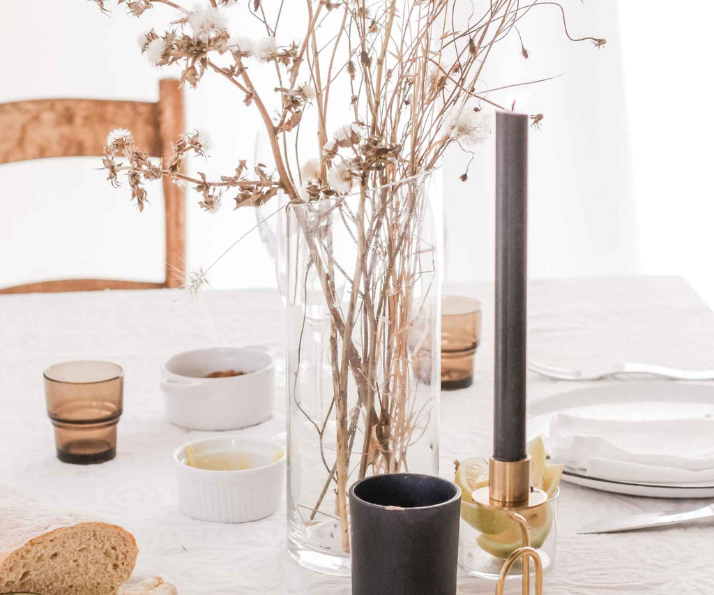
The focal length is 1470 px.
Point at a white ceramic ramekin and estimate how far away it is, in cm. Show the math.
Pixel: (218, 391)
Edge pixels: (164, 393), (274, 383)
Apparent size = sqrt((274 - 164)^2 + (393 - 383)^2) = 110 px
Real size ≈ 10.8 cm
Depth = focal length * real size / apparent size = 1470 * 10.8 / 110 = 144.3 cm
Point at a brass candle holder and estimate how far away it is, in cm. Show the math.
Pixel: (514, 506)
Edge pixels: (505, 462), (528, 594)
Apparent size = sqrt((528 - 505)^2 + (594 - 462)^2) = 134 px
Real size ≈ 8.9 cm
Depth = focal length * real size / apparent size = 1470 * 8.9 / 134 = 97.6 cm
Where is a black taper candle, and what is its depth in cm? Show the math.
Pixel: (510, 289)
Edge pixels: (510, 114), (510, 460)
Apparent size = 460 - 114 = 346 px
Real size ≈ 22.5 cm
Depth = focal length * real size / apparent size = 1470 * 22.5 / 346 = 95.6 cm
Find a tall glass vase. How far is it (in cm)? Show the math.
Pixel: (359, 354)
Edge pixels: (330, 571), (382, 185)
Apparent size = sqrt((382 - 330)^2 + (571 - 185)^2) = 389 px
Real size ≈ 28.8 cm
Depth = focal length * real size / apparent size = 1470 * 28.8 / 389 = 108.8 cm
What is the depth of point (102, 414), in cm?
134.6
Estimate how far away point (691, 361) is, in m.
1.677
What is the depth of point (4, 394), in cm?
154.9
